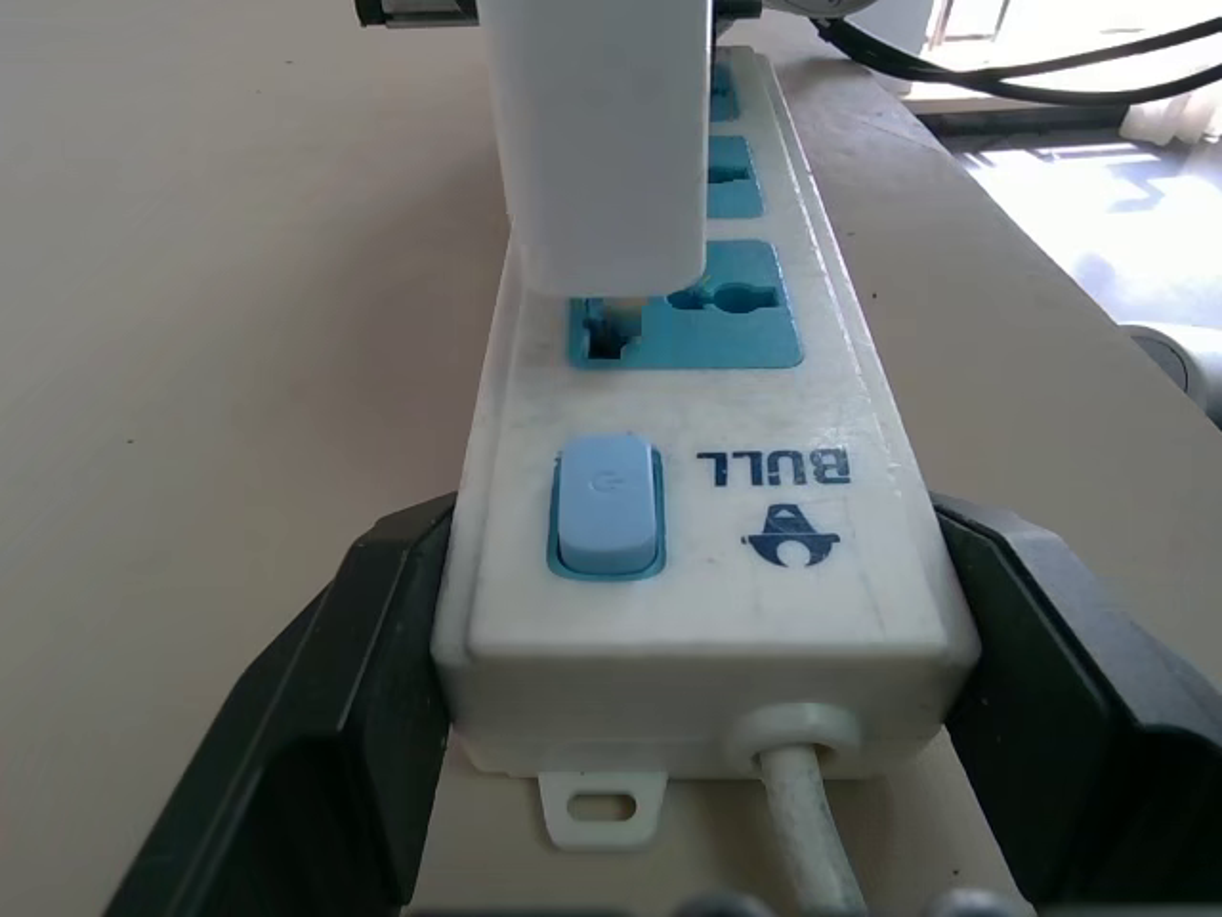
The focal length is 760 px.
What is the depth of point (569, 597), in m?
0.080
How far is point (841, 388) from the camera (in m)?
0.101
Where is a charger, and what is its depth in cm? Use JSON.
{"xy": [602, 136], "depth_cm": 7.6}
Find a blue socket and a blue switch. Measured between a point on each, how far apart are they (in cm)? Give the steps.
Blue socket: pixel (690, 316), depth ≈ 11.3 cm
Blue switch: pixel (602, 501), depth ≈ 8.5 cm
Gap across the image ≈ 2.9 cm
Depth gap = 11.3 - 8.5 = 2.8 cm
Distance = √(gap across the image² + depth gap²) = √(2.9² + 2.8²) = 4.0 cm
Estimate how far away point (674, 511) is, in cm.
8.9
